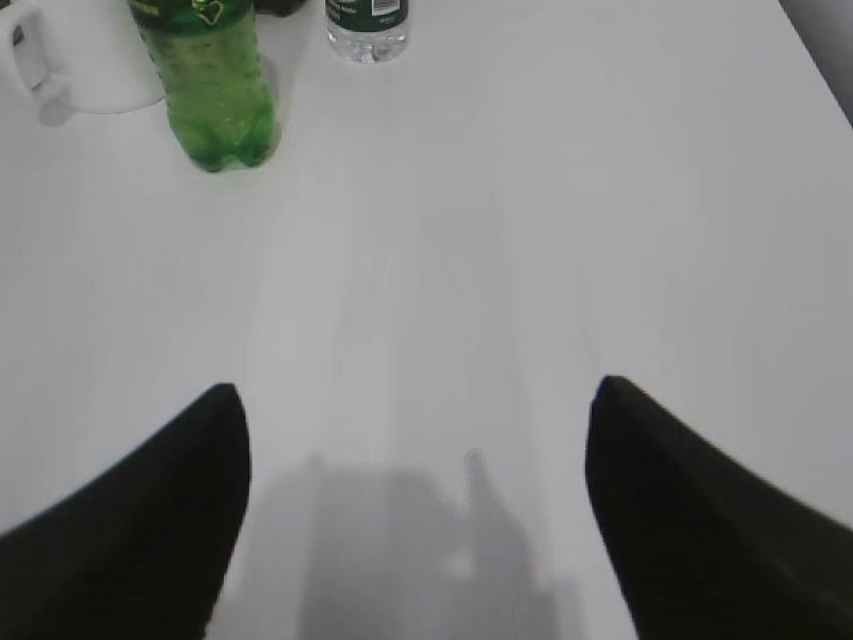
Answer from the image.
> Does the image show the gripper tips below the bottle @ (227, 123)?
Yes.
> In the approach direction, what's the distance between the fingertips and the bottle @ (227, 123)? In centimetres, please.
Roughly 25.1 cm.
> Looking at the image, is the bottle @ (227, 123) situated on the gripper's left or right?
Left.
